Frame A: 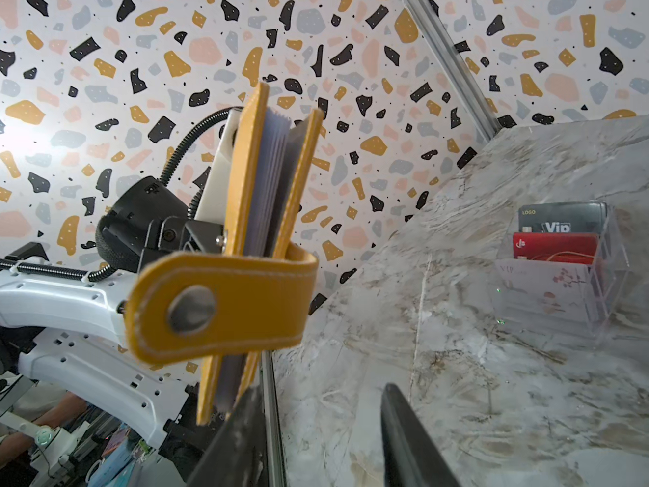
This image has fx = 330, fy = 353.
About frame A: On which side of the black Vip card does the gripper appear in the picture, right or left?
left

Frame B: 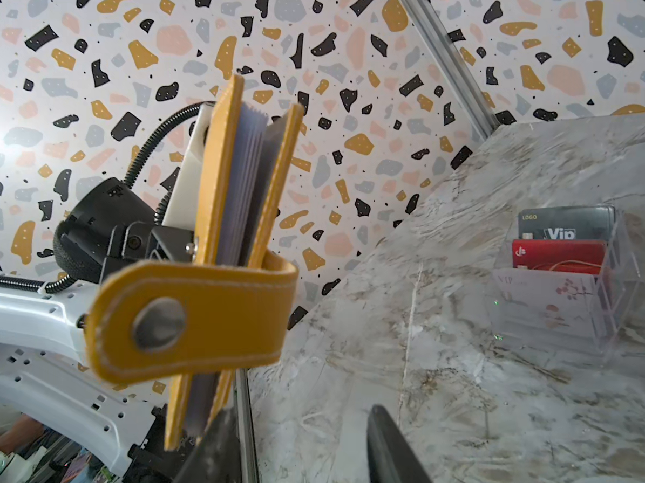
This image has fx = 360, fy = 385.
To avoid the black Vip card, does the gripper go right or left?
left

